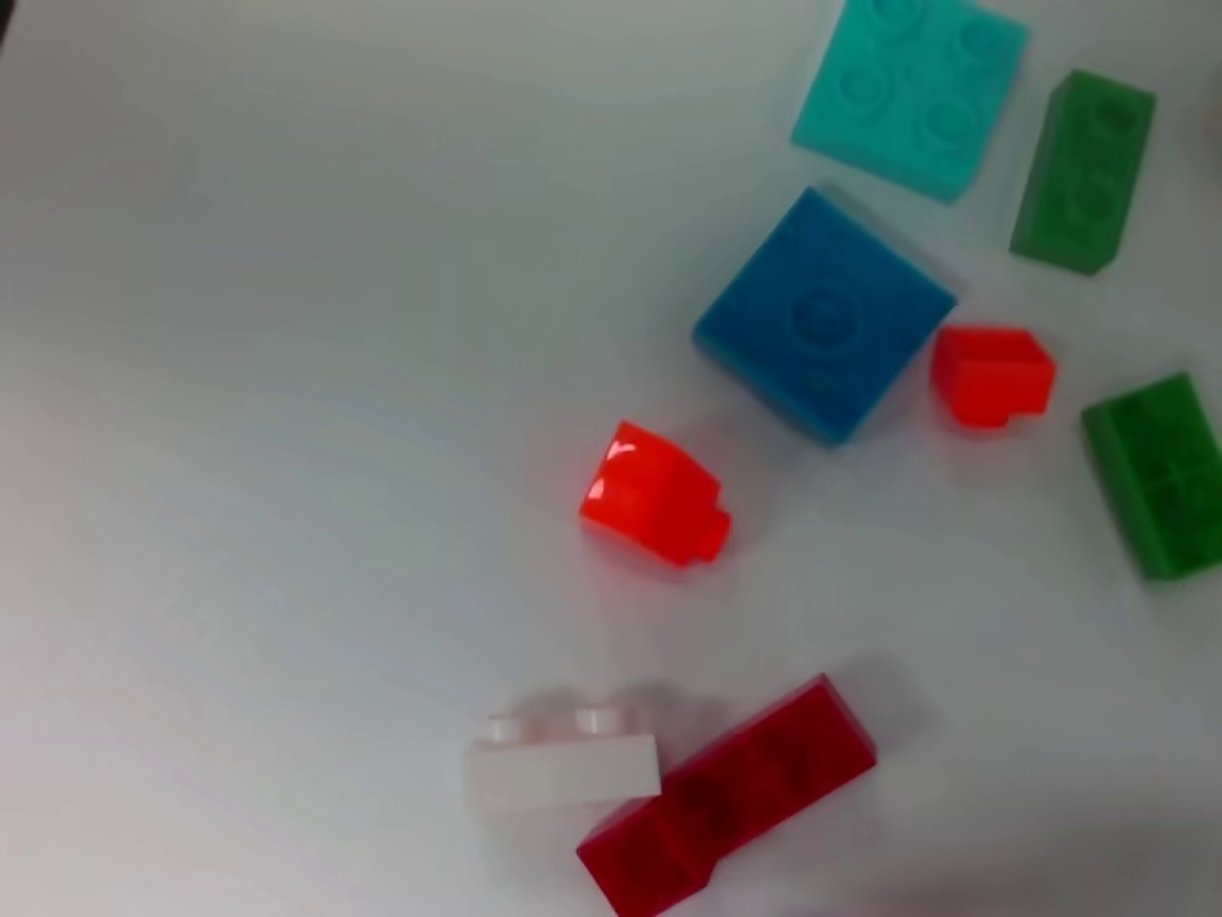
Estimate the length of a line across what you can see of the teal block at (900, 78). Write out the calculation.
True span ≈ 3.2 cm
Endpoints: (828, 49), (998, 118)
Apparent span = √((998 − 828)² + (118 − 49)²) = 183 px
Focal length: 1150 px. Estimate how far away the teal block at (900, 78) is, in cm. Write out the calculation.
Depth = focal length × true span / apparent span = 1150 × 3.2 / 183 = 20.1 cm
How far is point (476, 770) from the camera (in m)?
0.18
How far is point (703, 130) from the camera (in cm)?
20.8
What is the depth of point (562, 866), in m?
0.19
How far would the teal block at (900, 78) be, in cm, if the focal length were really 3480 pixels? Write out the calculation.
Depth = focal length × true span / apparent span = 3480 × 3.2 / 183 = 60.9 cm
